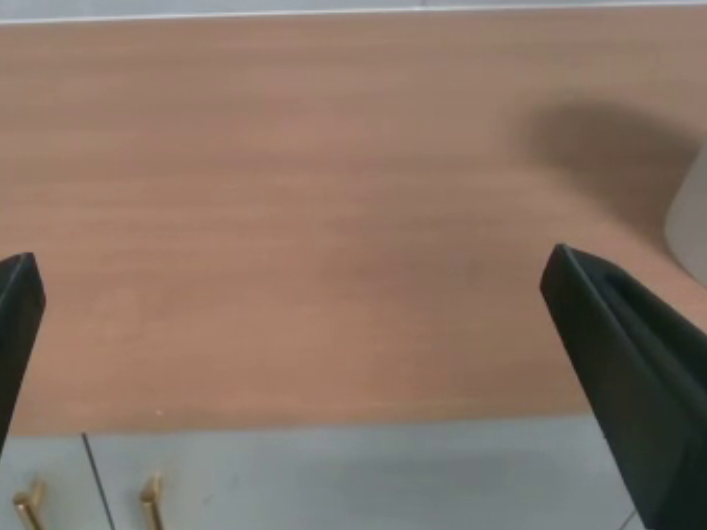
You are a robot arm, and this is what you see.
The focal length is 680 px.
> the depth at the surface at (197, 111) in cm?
About 60.8 cm
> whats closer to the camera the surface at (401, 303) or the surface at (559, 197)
The surface at (401, 303)
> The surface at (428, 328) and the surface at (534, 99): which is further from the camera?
The surface at (534, 99)
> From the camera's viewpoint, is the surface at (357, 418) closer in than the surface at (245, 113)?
Yes
